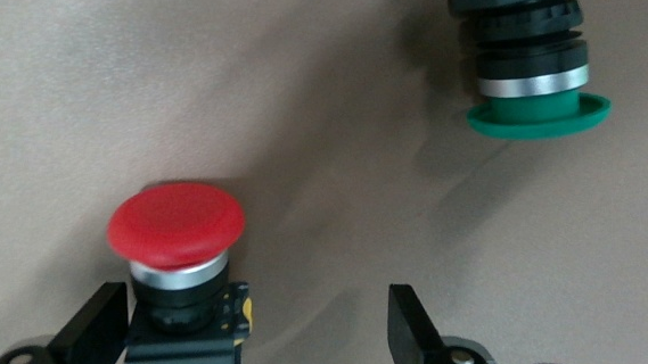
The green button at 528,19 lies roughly 5.0 inches from the fingertips.
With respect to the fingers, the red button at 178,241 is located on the left.
